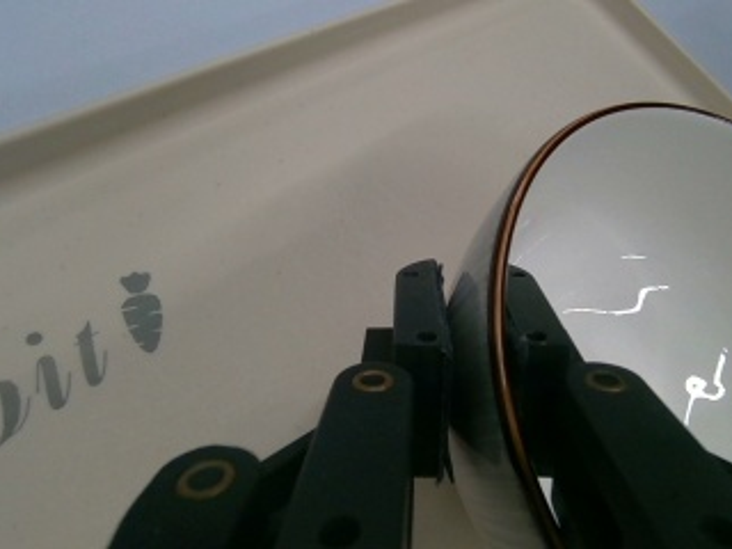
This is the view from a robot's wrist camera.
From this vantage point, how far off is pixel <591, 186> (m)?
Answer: 0.110m
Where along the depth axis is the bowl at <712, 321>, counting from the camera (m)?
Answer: 0.122m
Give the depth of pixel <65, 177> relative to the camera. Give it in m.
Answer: 0.129m
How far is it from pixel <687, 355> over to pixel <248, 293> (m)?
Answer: 0.120m
